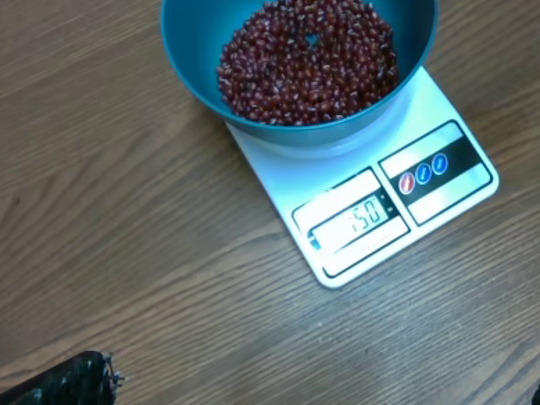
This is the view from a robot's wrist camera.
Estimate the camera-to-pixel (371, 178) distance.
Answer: 32.0 cm
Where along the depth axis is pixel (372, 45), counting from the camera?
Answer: 31.9 cm
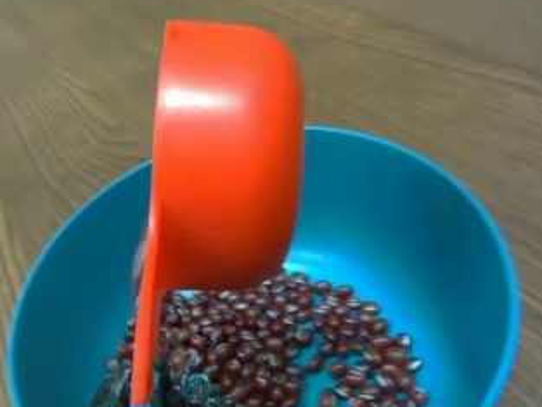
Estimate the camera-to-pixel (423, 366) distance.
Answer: 22.4 cm
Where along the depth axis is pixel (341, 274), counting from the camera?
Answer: 26.3 cm
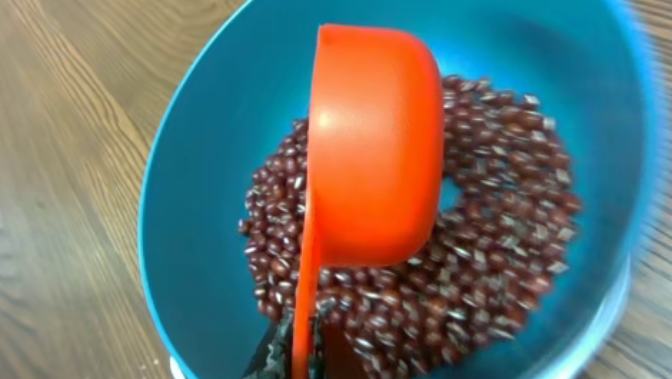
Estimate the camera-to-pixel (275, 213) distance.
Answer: 19.4 cm
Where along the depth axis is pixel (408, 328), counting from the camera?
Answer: 15.8 cm
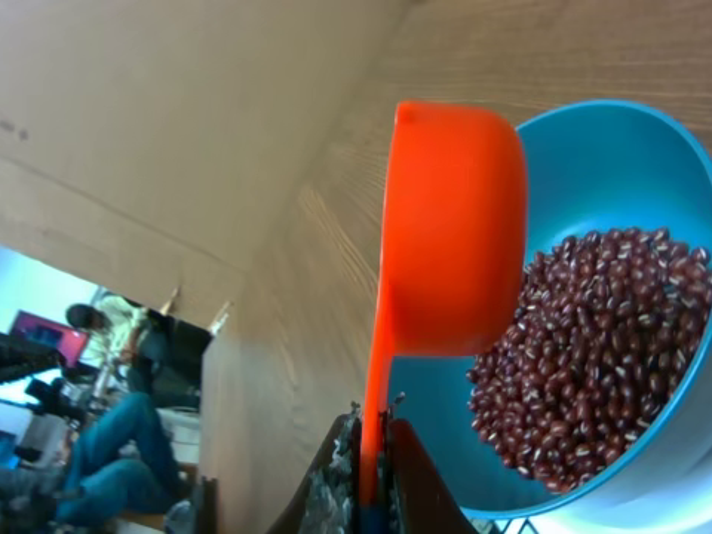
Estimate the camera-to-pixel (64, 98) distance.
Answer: 81.7 cm
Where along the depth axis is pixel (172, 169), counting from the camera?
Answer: 89.9 cm
